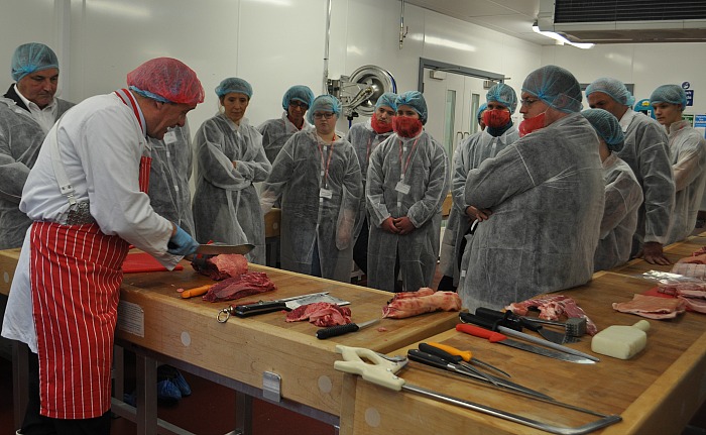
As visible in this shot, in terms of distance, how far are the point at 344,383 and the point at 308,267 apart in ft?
11.0

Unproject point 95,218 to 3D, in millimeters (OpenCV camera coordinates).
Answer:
(-806, 3, 2084)

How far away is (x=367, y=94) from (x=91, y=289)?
4.98m

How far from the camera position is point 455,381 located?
1474mm

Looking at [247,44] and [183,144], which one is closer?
[183,144]

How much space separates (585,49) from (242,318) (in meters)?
9.72

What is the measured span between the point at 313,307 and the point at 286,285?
0.48 metres

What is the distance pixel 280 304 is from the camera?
2.10 m

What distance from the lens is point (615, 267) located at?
128 inches

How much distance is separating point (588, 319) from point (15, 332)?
6.10 feet

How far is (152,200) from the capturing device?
12.3 ft

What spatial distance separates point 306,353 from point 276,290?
0.67 m

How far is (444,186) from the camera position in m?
4.58

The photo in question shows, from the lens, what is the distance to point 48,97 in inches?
144

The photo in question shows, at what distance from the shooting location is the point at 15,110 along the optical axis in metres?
3.50

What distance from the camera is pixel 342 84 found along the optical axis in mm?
6730

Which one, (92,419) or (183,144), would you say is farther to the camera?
(183,144)

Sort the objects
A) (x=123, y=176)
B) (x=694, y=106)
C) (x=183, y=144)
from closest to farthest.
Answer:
1. (x=123, y=176)
2. (x=183, y=144)
3. (x=694, y=106)

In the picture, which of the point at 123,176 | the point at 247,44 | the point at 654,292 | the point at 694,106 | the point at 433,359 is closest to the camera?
the point at 433,359

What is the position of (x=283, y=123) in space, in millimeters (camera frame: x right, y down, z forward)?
(-576, -782, 5551)

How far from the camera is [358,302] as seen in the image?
228cm

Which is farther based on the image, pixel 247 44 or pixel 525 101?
pixel 247 44

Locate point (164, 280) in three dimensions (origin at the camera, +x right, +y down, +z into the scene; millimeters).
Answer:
(-696, 231, 2465)
